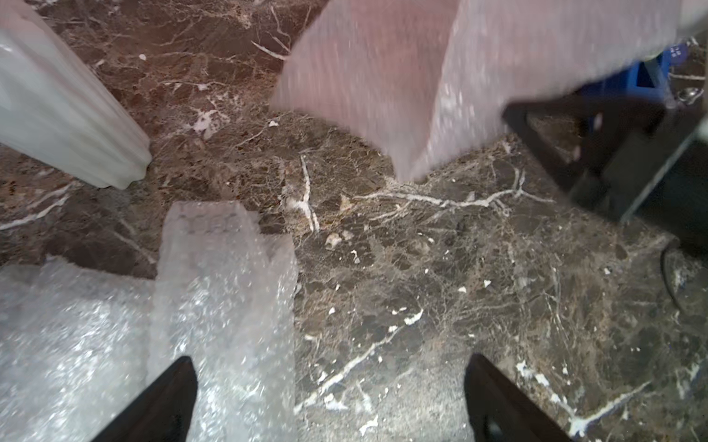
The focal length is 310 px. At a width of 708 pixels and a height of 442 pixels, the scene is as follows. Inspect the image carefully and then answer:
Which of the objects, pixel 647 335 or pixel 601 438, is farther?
pixel 647 335

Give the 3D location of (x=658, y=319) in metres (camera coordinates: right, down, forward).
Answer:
(0.333, 0.099, 0.381)

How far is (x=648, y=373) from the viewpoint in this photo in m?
0.37

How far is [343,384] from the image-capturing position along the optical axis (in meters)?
0.28

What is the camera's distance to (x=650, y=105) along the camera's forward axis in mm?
183

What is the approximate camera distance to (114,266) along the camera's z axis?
0.812 ft

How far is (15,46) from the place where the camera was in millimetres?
118

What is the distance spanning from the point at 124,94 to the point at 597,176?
0.37 metres

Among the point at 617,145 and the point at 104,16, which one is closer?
the point at 617,145

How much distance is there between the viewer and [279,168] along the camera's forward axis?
29.3 centimetres

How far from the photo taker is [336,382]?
0.28 m

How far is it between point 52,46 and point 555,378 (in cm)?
45.6

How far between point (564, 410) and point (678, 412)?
0.450 feet

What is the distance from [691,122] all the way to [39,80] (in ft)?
1.05

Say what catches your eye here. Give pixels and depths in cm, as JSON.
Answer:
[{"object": "bare white vase", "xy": [21, 88], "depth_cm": 12.5}]

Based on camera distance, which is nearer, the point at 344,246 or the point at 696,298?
the point at 344,246

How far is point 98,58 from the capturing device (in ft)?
0.86

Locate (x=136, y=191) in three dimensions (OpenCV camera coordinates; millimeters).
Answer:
(-192, -24, 258)
